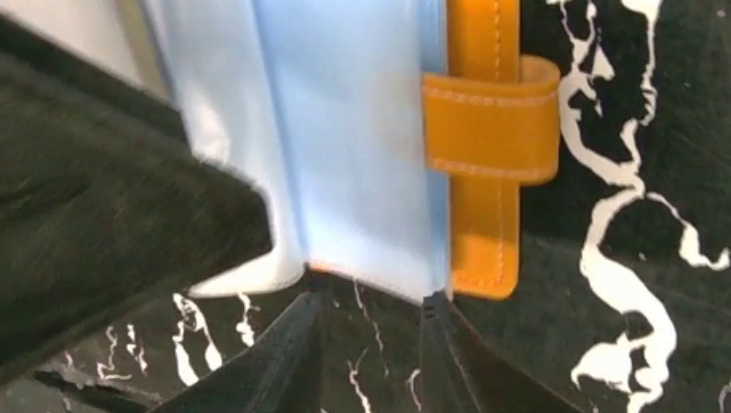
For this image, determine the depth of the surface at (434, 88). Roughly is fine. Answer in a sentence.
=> The estimated depth of the surface at (434, 88) from the camera is 15 centimetres.
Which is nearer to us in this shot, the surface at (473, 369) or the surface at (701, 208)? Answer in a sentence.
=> Between the surface at (473, 369) and the surface at (701, 208), the one that comes first in depth is the surface at (473, 369).
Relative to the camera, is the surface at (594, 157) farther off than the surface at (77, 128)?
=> Yes
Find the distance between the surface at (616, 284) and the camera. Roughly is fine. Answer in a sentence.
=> Seen from the camera, the surface at (616, 284) lies at a depth of 17 centimetres.
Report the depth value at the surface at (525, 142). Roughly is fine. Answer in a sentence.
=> The scene depth at the surface at (525, 142) is 14 centimetres.
